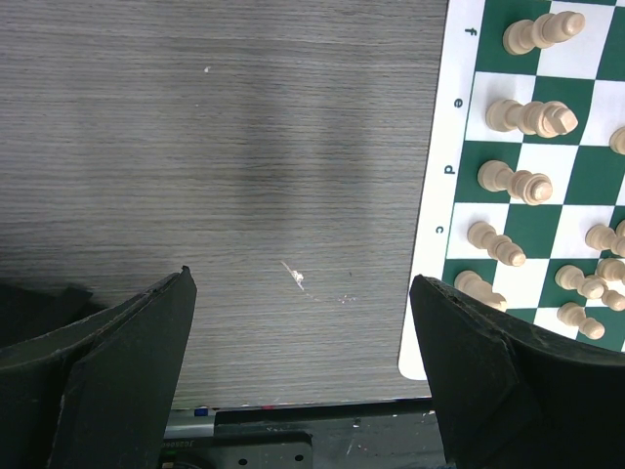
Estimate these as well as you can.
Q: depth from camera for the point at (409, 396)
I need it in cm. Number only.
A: 28.0
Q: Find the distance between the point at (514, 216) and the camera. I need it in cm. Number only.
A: 24.0
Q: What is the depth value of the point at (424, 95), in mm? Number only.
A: 211
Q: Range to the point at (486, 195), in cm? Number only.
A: 23.4
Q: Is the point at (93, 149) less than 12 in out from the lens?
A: yes
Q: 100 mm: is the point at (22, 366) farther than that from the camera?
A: no
